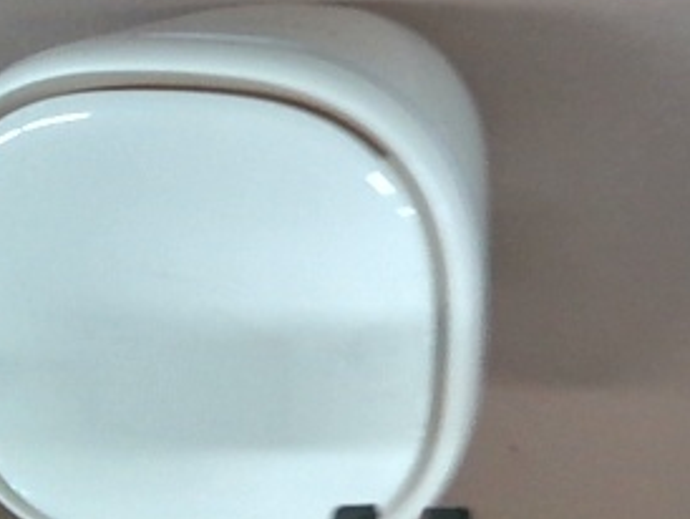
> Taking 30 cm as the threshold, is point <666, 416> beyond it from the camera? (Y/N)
Y
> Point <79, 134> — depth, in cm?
22.0
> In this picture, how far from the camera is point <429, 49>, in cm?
32.8
